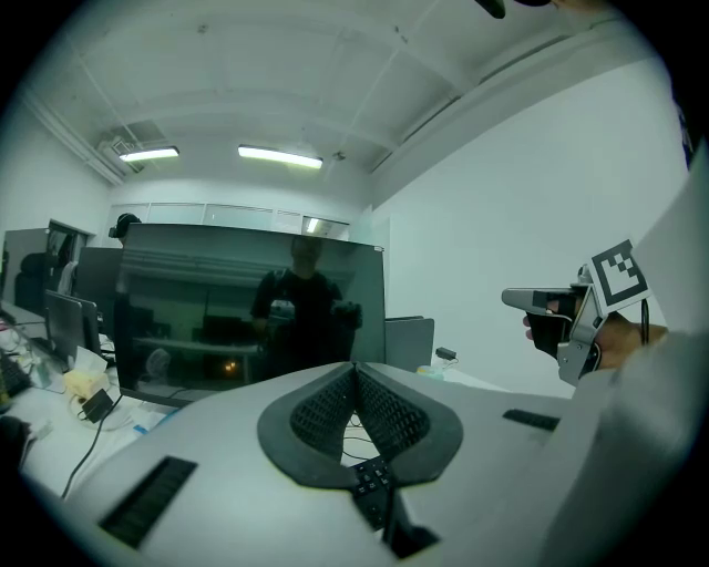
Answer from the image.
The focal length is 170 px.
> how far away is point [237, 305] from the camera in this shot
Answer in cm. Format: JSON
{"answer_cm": 29.7}
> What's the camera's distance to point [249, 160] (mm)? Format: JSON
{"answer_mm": 2566}
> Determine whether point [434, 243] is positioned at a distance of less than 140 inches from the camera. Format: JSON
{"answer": true}
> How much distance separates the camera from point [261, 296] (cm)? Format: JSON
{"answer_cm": 31.8}
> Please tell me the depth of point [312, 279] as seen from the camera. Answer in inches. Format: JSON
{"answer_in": 14.2}
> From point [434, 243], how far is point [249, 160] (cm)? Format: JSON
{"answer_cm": 370.0}
